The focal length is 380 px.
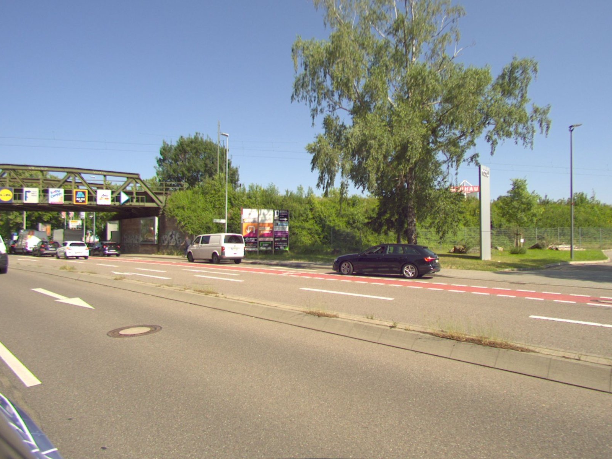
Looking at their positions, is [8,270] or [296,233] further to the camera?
[296,233]

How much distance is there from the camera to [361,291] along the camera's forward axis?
428 inches

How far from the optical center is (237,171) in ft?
193

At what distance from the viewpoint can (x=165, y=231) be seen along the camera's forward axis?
1578 inches

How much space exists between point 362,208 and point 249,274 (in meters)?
27.6

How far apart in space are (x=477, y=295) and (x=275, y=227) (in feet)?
76.7

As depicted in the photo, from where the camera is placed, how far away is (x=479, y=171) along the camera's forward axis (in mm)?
22779

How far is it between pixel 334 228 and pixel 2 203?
3289 cm

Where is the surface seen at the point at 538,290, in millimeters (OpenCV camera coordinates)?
(7218, 1853, 11582)

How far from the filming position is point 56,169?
4007cm

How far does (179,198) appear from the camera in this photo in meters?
40.8

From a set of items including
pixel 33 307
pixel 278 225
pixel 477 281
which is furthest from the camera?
pixel 278 225

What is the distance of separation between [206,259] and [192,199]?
1646 cm

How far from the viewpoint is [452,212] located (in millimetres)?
22830

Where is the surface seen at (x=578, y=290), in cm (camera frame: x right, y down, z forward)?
(877, 192, 1195)

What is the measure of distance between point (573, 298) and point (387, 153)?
1170cm

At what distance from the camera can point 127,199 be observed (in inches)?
1610

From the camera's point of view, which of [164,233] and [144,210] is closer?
[164,233]

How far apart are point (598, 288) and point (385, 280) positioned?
7.27 meters

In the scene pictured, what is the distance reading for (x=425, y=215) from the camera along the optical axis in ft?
82.1

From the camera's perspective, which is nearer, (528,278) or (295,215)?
(528,278)

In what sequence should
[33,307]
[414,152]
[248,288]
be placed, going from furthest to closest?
[414,152]
[248,288]
[33,307]

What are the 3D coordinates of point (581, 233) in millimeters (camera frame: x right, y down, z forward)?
(31918, 415, 43005)
